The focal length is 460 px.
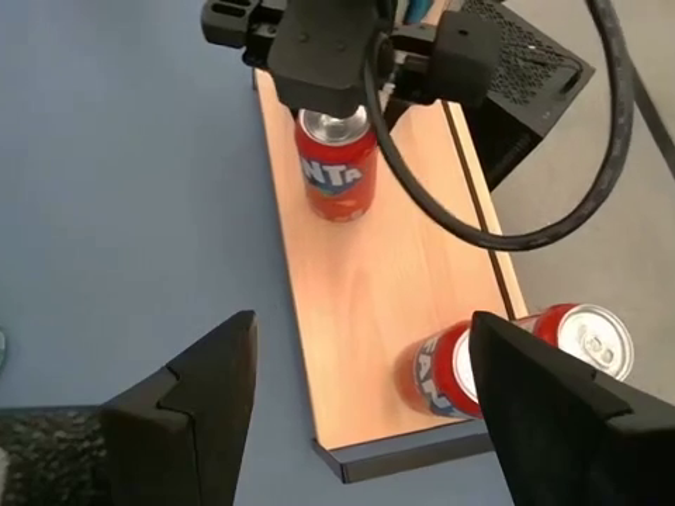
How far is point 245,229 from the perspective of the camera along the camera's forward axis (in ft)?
1.538

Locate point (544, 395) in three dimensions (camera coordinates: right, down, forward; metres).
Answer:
(0.034, 0.024, 0.076)

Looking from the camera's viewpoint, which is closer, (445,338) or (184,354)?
(184,354)

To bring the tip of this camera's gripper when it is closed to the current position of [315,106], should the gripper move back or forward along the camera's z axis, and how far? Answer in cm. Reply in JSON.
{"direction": "forward", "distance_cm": 13.0}

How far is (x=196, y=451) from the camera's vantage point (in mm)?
63

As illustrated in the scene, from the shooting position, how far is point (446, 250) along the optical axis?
0.446 meters

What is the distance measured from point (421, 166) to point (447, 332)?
21.9 cm

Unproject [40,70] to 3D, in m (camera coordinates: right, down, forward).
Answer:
(-0.332, -0.203, 0.497)

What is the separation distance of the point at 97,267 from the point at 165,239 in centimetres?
6.8

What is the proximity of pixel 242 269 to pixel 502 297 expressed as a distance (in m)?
0.266

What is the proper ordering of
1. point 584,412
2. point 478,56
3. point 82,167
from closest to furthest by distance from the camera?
point 584,412 → point 478,56 → point 82,167

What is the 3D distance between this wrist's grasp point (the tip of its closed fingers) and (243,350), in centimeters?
3.6

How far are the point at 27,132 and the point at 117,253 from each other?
17.1 centimetres

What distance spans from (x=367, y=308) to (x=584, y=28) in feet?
6.569

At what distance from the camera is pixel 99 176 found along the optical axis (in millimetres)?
466

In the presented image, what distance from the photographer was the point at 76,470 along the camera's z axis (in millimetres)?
36

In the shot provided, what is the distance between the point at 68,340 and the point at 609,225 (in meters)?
1.638

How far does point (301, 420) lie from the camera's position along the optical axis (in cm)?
41.6

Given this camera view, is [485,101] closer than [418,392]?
No

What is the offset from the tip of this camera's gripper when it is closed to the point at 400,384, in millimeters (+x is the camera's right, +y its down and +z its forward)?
(45, 93, 281)

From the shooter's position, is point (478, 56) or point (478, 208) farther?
point (478, 208)

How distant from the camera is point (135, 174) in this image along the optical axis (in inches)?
18.56

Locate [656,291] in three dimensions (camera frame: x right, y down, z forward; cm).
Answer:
(103.0, 12.5, 148.8)

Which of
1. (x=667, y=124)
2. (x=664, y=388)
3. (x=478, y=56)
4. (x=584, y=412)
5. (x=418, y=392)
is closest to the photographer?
(x=584, y=412)

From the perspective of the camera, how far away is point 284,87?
234mm

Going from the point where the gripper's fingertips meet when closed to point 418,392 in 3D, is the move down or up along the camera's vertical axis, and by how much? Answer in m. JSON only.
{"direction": "down", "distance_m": 0.087}

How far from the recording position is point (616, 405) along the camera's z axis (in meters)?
0.065
